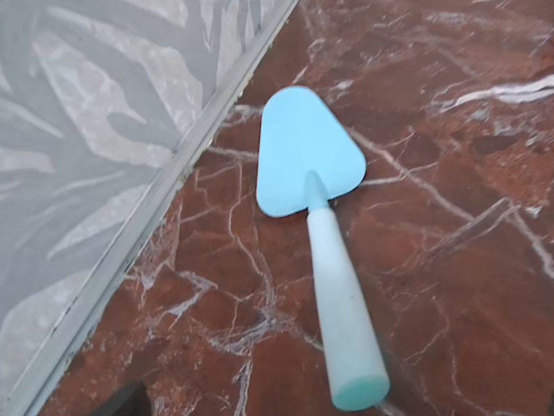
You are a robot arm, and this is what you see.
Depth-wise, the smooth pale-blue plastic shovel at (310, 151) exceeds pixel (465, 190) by 41 millimetres.
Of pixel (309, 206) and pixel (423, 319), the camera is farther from pixel (309, 206).
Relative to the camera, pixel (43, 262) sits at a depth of 332 millimetres.
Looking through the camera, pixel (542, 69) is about 249 millimetres away.
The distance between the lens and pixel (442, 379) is 184 millimetres.
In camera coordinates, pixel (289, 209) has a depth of 257 millimetres.
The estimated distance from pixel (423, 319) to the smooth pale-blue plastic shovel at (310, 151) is 124 millimetres.
